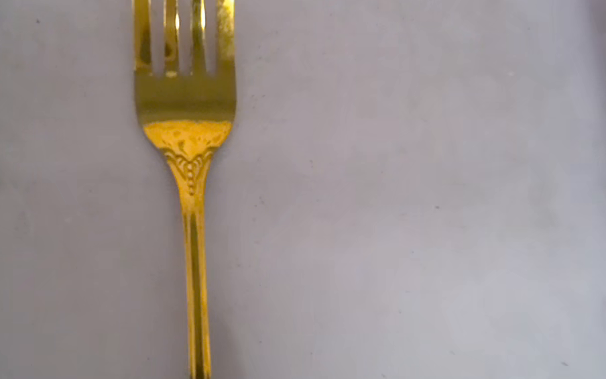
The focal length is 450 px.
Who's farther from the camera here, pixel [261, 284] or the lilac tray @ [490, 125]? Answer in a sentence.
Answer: Comparing how far pixel [261, 284] and the lilac tray @ [490, 125] are from the camera, the farther is the lilac tray @ [490, 125].
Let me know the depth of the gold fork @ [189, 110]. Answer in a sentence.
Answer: From where the picture was taken, the gold fork @ [189, 110] is about 10.8 cm away.
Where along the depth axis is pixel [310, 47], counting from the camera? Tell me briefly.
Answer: The z-distance from the camera to pixel [310, 47] is 12.3 cm.
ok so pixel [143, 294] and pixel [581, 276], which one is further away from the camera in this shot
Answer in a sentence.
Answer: Between pixel [143, 294] and pixel [581, 276], the object deeper in the scene is pixel [581, 276].
